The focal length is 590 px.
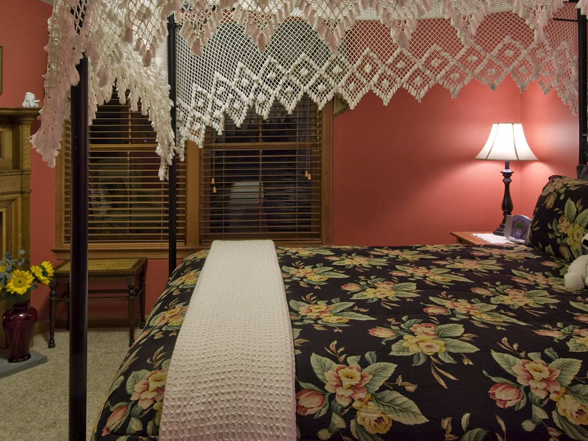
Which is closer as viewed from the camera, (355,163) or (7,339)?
(7,339)

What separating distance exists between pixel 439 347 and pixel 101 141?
10.3ft

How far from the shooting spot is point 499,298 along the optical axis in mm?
1757

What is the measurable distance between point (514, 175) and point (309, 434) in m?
3.30

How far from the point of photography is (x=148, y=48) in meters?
1.41

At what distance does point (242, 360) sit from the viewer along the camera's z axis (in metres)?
1.20

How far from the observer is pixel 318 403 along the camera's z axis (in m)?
1.17

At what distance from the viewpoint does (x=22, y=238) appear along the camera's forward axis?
3.28m

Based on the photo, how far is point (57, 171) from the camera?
12.1ft

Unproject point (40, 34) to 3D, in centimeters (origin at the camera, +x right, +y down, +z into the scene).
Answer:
(-154, -114, 349)

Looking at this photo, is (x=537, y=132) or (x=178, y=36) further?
(x=537, y=132)

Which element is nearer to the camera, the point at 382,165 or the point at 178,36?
the point at 178,36

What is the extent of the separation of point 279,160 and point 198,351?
2.86 meters

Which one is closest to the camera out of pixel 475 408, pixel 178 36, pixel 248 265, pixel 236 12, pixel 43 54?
pixel 475 408

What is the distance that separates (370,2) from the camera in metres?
1.51

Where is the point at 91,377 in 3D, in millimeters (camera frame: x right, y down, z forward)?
(-1041, 807, 2954)

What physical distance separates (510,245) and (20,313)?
8.12 feet

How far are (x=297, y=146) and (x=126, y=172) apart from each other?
1.17 meters

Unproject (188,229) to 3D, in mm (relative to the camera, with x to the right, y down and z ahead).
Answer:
(-711, 61, 3928)

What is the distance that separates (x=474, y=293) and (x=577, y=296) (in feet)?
0.96

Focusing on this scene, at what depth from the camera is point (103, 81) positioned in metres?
1.32

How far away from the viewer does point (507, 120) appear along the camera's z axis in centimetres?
398

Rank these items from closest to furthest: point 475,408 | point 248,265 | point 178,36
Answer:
point 475,408, point 248,265, point 178,36
